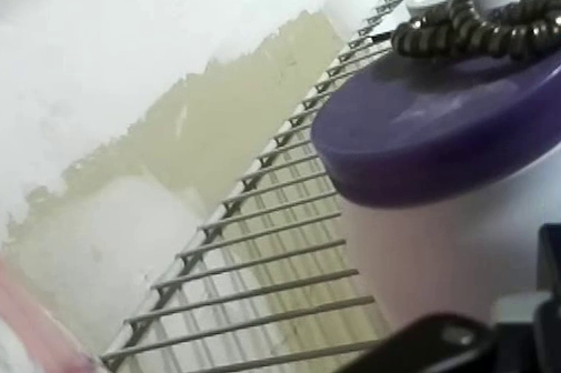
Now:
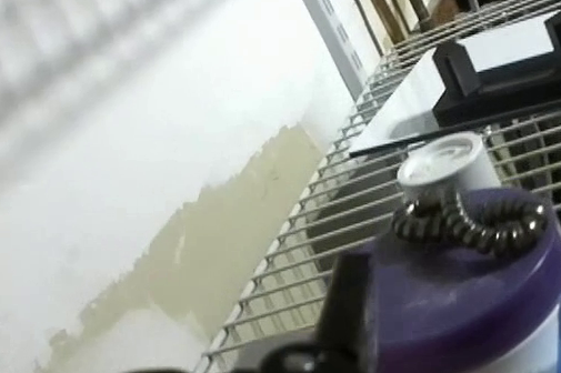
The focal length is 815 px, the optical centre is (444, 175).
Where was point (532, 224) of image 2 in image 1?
[559, 20]
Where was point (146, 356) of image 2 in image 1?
[136, 226]
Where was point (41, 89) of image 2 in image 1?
out of view
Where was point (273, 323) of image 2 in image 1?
[280, 207]
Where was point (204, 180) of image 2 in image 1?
[212, 53]
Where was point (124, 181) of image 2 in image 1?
[120, 40]
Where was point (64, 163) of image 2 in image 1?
[50, 10]
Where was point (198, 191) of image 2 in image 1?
[204, 63]
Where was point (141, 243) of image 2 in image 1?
[136, 108]
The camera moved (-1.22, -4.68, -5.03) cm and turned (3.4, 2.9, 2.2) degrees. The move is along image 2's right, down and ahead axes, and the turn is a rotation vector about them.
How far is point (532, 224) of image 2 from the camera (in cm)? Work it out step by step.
In image 1: (559, 20)
Lens distortion: small
Without the rotation = (559, 20) rotated by (-3.4, -2.9, -2.2) degrees = (511, 67)
Disparity in y = 67 − 224 = -157 px
Pixels from centre = 67 − 175 = -108 px
Depth = (focal length × move down − pixels from centre × move ahead) ÷ disparity = (815 × (-4.68) − (-108) × (-5.03)) ÷ (-157) = (-3814.2 − 543.24) ÷ (-157) = -4357.44 ÷ (-157) = 27.8 cm
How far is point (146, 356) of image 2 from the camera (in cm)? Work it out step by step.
In image 1: (136, 226)
Lens distortion: small
Without the rotation = (136, 226) rotated by (-3.4, -2.9, -2.2) degrees = (89, 289)
Disparity in y = 289 − 356 = -67 px
Pixels from centre = 289 − 175 = 114 px
Depth = (focal length × move down − pixels from centre × move ahead) ÷ disparity = (815 × (-4.68) − 114 × (-5.03)) ÷ (-67) = (-3814.2 − (-573.42)) ÷ (-67) = -3240.78 ÷ (-67) = 48.4 cm
